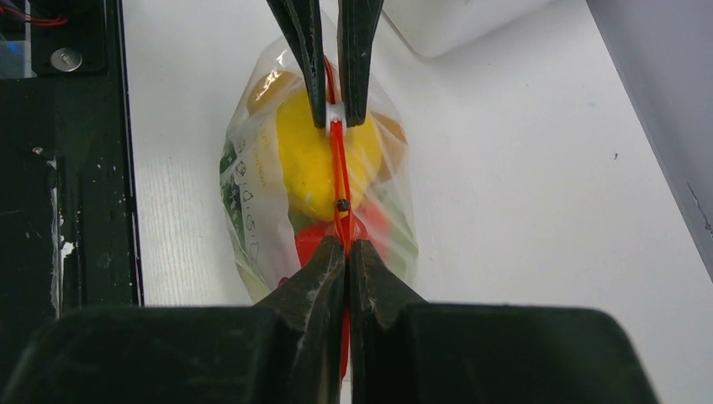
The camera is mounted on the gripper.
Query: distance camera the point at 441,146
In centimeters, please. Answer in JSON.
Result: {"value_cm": 46.6}
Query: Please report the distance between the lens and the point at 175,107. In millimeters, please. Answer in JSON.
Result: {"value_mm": 412}
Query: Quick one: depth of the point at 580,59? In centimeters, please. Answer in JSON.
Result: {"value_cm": 55.9}
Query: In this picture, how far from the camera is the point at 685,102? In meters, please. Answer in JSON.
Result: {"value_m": 0.522}
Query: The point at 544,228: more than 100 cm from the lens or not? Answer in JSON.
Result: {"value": false}
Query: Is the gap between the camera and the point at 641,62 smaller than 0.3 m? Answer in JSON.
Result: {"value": false}
